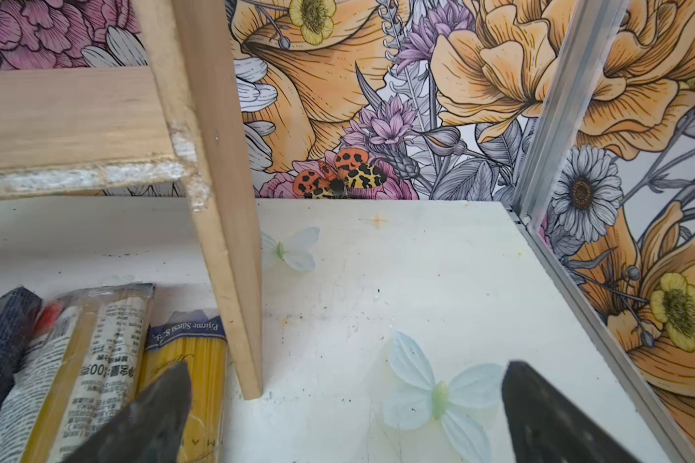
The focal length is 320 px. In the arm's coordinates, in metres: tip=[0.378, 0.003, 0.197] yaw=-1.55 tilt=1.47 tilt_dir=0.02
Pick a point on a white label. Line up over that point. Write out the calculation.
White label: at (43, 357)
Going straight down, the gripper lands: below the image
Offset right in the image: about -0.223 m
Offset up in the image: about 0.093 m
Image right, in the arm's axes = (cos(yaw), sin(yaw)) = (cos(-1.55), sin(-1.55)) = (0.021, -1.000)
Image up, in the arm's axes = (-sin(yaw), cos(yaw)) = (1.000, 0.021)
Move = offset right * image right + offset up * image up = -0.223 * (0.021, -1.000) + 0.093 * (1.000, 0.021) = (0.088, 0.225) m
Target = tip + move = (0.378, 0.003) + (0.088, 0.225) = (0.466, 0.228) m
Distance to move = sqrt(0.088^2 + 0.225^2) = 0.242 m
Lined up before moving (within 0.02 m)? 0.242 >= 0.02, so no
